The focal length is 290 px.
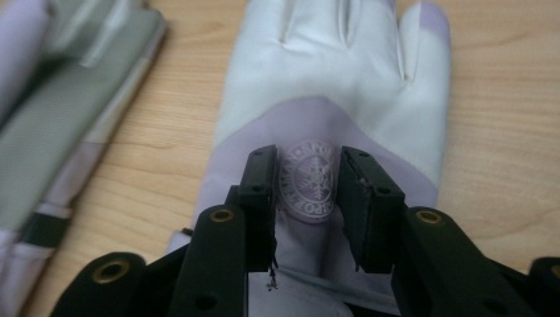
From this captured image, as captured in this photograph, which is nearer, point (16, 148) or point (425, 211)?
point (425, 211)

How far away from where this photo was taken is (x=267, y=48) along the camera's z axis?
6.24 inches

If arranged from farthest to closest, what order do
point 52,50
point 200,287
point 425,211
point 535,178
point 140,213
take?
point 52,50 > point 140,213 > point 535,178 > point 425,211 > point 200,287

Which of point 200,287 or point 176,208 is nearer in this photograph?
point 200,287

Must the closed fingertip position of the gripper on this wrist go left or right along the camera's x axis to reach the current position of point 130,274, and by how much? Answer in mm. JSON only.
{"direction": "left", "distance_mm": 37}

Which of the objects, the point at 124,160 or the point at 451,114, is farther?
the point at 124,160

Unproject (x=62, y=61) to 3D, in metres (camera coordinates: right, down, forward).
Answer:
(-0.134, -0.060, 0.176)

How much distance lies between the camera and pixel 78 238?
157mm

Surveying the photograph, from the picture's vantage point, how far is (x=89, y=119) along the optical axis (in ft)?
0.526

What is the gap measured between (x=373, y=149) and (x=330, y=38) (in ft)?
0.222

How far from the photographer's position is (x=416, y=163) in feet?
0.387

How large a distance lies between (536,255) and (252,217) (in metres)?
0.123

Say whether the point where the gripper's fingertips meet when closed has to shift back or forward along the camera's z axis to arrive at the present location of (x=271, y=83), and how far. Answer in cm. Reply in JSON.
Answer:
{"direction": "forward", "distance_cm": 3.2}

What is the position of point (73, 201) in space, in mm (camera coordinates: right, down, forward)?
(-121, 25, 167)

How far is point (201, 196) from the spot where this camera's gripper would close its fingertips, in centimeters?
5.4

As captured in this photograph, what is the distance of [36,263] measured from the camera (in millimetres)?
142

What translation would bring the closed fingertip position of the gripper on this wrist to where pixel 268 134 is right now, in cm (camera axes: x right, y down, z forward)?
(-1.4, -1.7, 1.6)

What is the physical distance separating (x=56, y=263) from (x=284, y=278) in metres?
0.139

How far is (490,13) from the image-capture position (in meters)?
0.166

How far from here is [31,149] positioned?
0.148 metres

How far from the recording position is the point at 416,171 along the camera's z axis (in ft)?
0.382

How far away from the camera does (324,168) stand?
104 millimetres

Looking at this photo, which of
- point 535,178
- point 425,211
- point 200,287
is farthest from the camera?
point 535,178

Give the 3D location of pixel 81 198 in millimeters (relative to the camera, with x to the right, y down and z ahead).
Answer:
(-116, 24, 167)

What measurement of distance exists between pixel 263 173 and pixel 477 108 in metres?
0.126

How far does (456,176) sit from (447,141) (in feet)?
0.059
